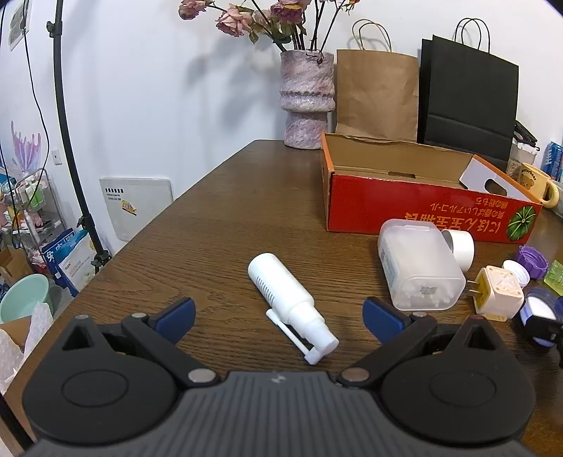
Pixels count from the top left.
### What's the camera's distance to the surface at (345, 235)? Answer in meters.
about 0.293 m

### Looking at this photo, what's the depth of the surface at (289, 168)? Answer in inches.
about 19.3 in

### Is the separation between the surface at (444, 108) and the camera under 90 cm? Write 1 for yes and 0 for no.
1

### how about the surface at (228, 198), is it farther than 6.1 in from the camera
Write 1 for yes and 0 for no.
1

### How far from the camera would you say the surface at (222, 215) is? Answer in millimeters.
about 337 mm

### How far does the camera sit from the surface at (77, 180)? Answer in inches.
about 21.6 in

